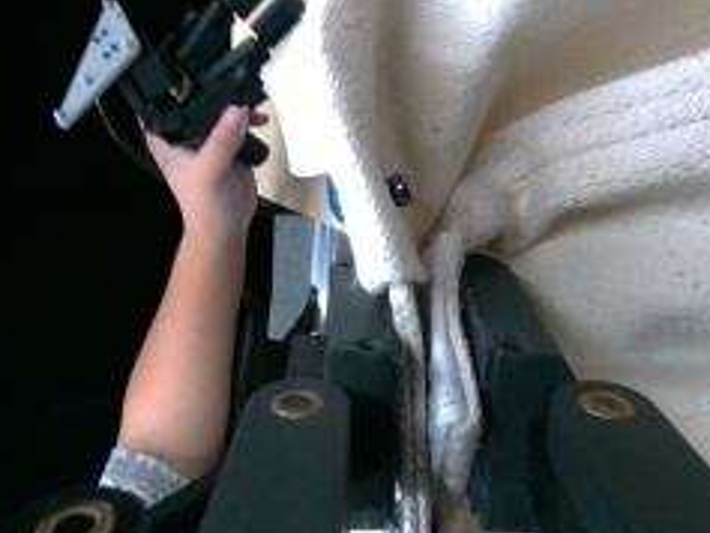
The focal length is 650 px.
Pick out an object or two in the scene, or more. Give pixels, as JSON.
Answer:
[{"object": "cream fabric", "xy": [687, 127]}]

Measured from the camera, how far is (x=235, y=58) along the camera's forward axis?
1.436 feet

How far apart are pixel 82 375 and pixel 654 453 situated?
147.0cm

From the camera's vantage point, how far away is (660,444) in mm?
65

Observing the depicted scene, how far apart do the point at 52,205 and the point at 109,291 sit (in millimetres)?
226

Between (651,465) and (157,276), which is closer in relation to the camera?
(651,465)

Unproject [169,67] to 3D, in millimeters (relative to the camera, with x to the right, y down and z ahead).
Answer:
(-129, -139, 451)

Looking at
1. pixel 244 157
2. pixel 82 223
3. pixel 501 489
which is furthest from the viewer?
pixel 82 223

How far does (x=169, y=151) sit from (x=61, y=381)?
106.7cm

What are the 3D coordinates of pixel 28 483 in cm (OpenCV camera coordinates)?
(-69.7, 46.4, 138.5)

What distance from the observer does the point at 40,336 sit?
1.29m

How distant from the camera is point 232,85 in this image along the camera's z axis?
17.29 inches

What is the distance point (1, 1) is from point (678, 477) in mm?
1241

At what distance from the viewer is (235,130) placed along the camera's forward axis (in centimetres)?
45.5

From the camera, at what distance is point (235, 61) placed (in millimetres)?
437

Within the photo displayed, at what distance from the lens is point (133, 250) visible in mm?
1341

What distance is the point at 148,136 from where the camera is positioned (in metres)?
0.47
